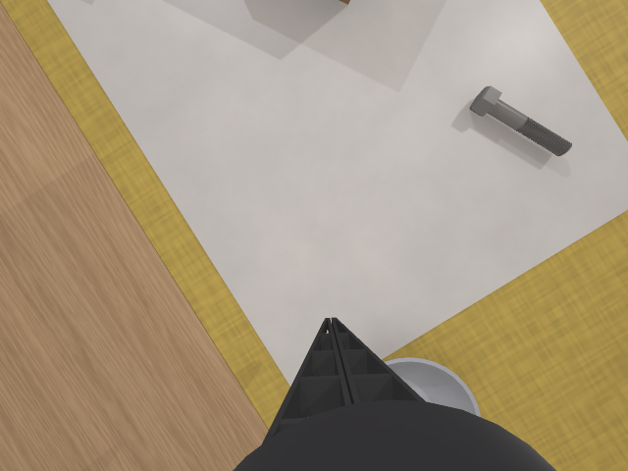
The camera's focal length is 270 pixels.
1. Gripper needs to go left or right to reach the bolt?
right
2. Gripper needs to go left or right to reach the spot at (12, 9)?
left
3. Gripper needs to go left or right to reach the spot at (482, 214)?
right
